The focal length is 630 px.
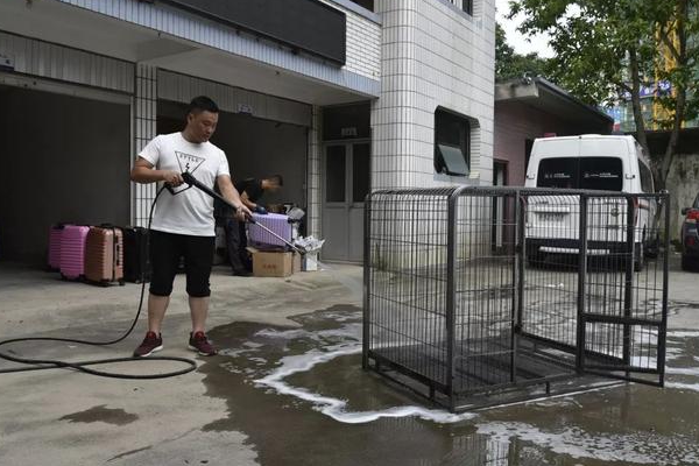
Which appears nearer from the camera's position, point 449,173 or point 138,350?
point 138,350

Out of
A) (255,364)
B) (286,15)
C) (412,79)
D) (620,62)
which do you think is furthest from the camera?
(620,62)

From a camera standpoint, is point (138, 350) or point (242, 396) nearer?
point (242, 396)

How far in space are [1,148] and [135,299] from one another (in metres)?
7.69

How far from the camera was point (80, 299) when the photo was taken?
6854mm

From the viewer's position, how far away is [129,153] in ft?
28.1

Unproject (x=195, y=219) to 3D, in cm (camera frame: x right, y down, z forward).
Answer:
(-117, -10, 478)

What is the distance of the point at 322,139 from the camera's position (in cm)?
1173

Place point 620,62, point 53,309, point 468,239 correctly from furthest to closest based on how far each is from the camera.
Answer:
point 620,62
point 53,309
point 468,239

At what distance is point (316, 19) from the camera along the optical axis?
29.9 feet

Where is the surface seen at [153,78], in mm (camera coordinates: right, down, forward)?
(-2663, -2095, 8531)

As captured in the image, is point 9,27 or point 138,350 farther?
point 9,27

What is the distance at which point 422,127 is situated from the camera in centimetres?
1098

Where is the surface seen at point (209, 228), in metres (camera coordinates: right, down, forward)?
(-1.09, -0.03, 4.88)

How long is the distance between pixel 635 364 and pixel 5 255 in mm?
11363

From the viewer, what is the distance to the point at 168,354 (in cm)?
489

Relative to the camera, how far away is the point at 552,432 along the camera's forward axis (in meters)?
3.44

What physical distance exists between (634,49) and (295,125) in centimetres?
832

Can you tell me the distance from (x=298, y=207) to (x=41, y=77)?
500cm

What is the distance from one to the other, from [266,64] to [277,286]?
3.01m

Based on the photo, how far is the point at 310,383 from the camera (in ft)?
14.0

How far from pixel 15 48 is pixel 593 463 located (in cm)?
710

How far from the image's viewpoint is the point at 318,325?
6319mm
